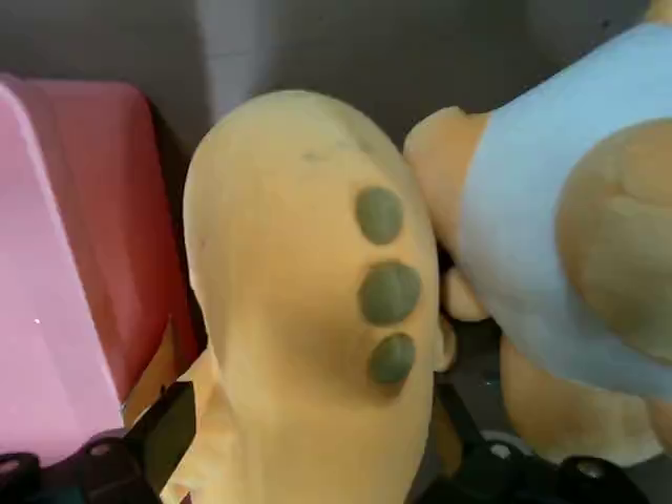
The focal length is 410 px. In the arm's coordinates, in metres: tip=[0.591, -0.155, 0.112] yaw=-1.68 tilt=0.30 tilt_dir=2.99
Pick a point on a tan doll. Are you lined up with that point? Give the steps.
Tan doll: at (311, 249)
Where the gripper would land: (316, 389)
Error right in the image: about 0.000 m
Error up in the image: about 0.057 m
Image right, in the arm's axes = (cos(yaw), sin(yaw)) = (cos(-1.68), sin(-1.68)) = (-0.109, -0.994)
Image up, in the arm's axes = (-sin(yaw), cos(yaw)) = (0.994, -0.109)
Move = error right * image right + error up * image up = 0.000 * (-0.109, -0.994) + 0.057 * (0.994, -0.109) = (0.057, -0.006) m
Target = tip + move = (0.591, -0.155) + (0.057, -0.006) = (0.648, -0.161) m
Distance to move = sqrt(0.057^2 + (-0.006)^2) = 0.057 m
Lined up (within 0.02 m)? 0.057 >= 0.02, so no
